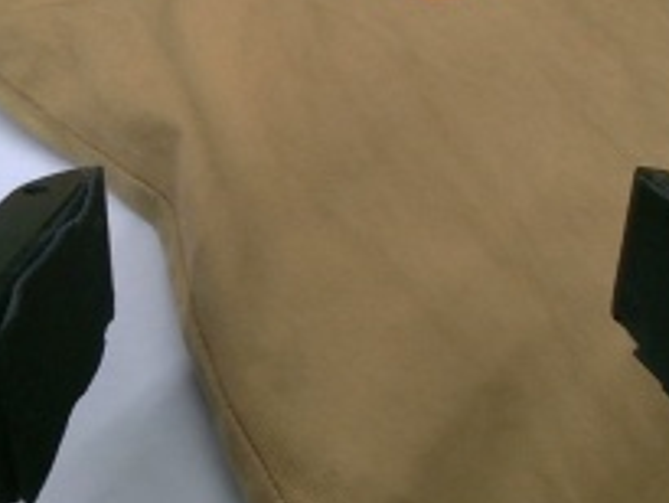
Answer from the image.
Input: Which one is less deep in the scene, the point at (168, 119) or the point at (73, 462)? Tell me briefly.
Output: The point at (73, 462) is in front.
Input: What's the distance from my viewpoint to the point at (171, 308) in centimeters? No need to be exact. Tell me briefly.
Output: Roughly 13 cm from the viewpoint.
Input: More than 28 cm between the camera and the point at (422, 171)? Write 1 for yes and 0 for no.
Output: 0
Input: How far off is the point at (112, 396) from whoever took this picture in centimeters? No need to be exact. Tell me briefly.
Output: Roughly 12 cm from the viewpoint.
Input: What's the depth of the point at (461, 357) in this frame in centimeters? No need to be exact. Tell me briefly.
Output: It's about 13 cm away.
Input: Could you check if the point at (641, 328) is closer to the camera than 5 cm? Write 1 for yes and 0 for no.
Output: 0
